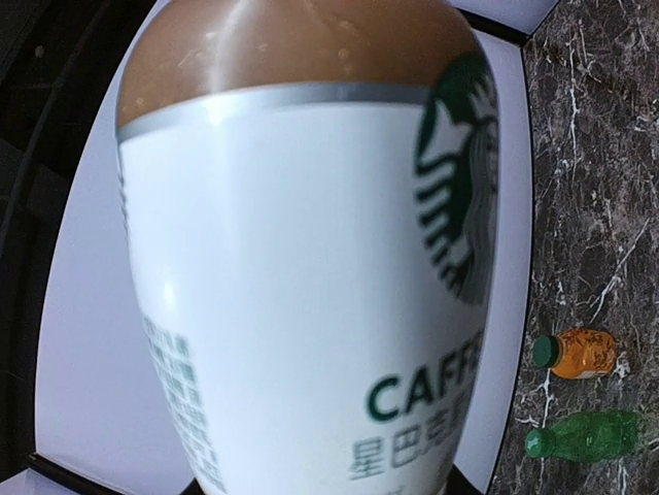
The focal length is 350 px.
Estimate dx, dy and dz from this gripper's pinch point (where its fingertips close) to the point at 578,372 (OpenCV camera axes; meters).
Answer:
(0.310, 0.096, 0.240)

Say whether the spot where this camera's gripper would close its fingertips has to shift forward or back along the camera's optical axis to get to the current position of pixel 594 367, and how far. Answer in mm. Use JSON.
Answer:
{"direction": "forward", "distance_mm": 235}

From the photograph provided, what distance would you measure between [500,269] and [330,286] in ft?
2.156

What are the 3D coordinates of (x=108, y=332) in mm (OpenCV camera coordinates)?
(-392, 154, 559)

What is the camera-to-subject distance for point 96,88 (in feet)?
6.796

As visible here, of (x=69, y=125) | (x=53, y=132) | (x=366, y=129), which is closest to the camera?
(x=366, y=129)

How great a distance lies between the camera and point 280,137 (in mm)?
45

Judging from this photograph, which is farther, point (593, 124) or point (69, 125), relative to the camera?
point (69, 125)

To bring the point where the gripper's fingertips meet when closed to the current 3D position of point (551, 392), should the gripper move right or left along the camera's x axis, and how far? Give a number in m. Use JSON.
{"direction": "right", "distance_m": 0.361}

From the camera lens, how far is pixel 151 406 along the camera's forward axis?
54.6 centimetres

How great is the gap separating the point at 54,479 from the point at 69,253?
0.481 m

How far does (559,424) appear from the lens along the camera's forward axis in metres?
0.279

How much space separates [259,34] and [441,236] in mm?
40

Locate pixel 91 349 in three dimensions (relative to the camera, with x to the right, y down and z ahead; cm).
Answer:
(-43.3, 18.9, 55.1)

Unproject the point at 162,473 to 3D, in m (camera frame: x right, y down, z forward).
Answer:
(-0.300, 0.424, 0.527)

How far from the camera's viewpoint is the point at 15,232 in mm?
1730

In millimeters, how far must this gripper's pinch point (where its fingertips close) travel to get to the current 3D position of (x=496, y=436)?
648

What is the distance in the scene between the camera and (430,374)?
5.5 centimetres

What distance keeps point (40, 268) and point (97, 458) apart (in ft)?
6.931

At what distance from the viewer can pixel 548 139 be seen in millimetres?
568

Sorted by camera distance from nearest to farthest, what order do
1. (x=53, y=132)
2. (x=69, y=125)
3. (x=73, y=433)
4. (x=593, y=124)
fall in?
(x=593, y=124), (x=73, y=433), (x=53, y=132), (x=69, y=125)

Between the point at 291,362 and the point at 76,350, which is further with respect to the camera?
the point at 76,350

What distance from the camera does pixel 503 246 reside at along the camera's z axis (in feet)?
2.025

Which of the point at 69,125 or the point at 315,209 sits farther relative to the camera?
the point at 69,125

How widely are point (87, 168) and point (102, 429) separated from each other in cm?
52.2

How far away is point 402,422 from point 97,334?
676 millimetres

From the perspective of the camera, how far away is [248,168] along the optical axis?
45 millimetres
